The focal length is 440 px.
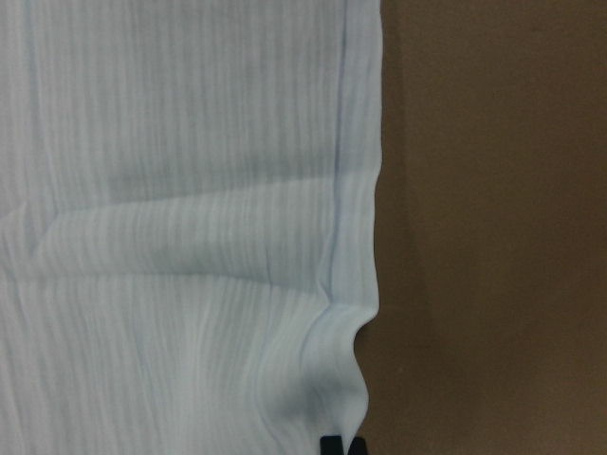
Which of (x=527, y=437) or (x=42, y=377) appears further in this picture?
(x=42, y=377)

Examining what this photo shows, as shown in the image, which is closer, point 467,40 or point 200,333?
point 467,40

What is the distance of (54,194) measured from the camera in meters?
0.173

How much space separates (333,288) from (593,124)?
0.105 m

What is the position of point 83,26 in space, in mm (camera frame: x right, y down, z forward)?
(-82, -75, 163)

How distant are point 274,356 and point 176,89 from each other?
10.5 cm

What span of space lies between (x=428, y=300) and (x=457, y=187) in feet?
0.138

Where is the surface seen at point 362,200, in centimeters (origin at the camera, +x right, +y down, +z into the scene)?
(2.1, -0.9, 15.8)

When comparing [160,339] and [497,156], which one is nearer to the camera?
[497,156]

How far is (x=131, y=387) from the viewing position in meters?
0.180

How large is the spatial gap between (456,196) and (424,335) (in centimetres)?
5.2

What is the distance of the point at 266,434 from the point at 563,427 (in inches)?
4.32

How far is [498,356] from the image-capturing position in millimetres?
160

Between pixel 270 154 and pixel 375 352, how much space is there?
3.29 inches

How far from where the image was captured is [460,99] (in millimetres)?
151

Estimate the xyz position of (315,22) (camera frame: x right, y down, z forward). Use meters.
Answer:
(0.004, -0.071, 0.153)

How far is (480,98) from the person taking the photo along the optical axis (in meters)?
0.150

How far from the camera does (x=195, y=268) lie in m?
0.169

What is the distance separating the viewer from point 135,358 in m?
0.178

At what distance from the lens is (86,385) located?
7.18 inches

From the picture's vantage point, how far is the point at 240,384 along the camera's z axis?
0.549ft
